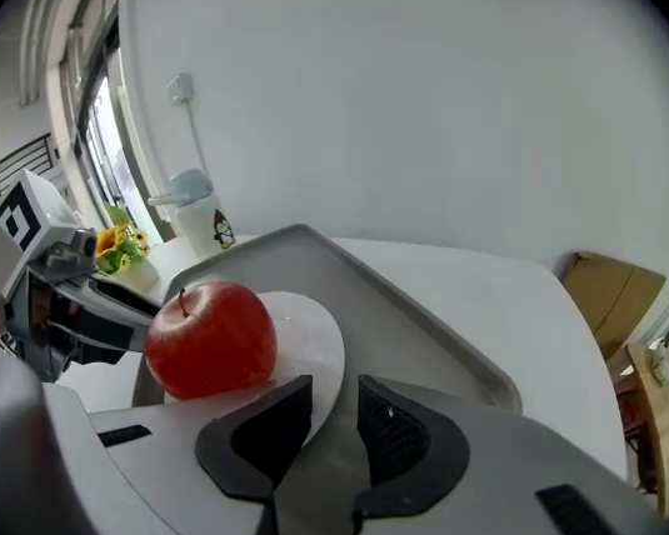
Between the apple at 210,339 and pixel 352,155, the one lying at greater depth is pixel 352,155.
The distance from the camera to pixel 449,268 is 23.1 cm.
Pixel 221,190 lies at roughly 55.7 cm from the camera.
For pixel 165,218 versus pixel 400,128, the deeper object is pixel 165,218.
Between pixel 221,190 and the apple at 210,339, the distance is 64.7 cm.
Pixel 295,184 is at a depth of 47.2 cm.
